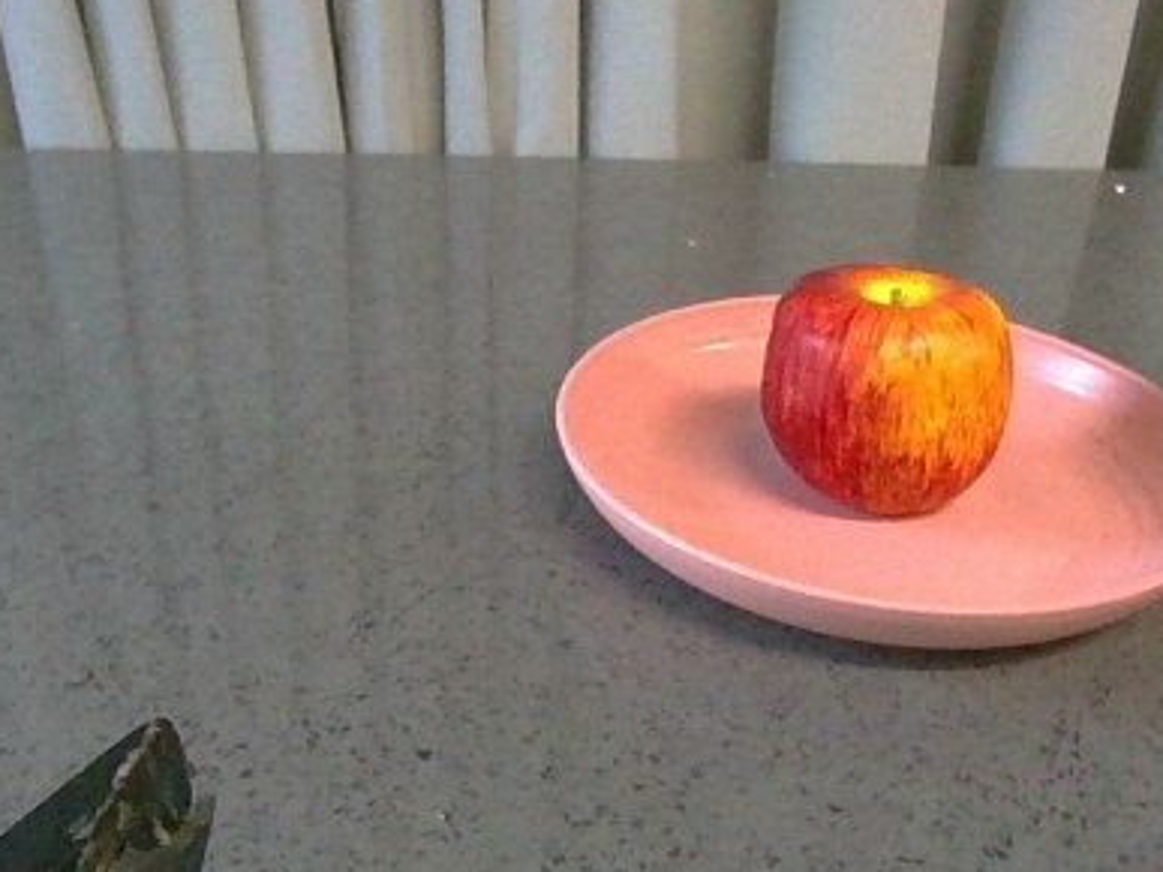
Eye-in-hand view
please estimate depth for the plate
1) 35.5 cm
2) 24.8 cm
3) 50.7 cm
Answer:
1) 35.5 cm
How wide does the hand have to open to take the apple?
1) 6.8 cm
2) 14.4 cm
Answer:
1) 6.8 cm
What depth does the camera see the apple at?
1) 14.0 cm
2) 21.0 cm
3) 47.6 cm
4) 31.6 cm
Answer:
4) 31.6 cm
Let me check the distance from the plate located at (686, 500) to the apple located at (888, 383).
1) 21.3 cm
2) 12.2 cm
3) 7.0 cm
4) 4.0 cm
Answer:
3) 7.0 cm
